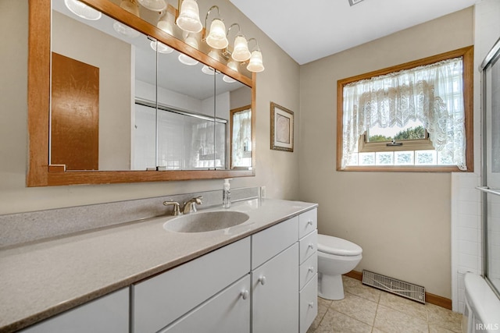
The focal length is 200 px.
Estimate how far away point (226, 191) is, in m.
1.416
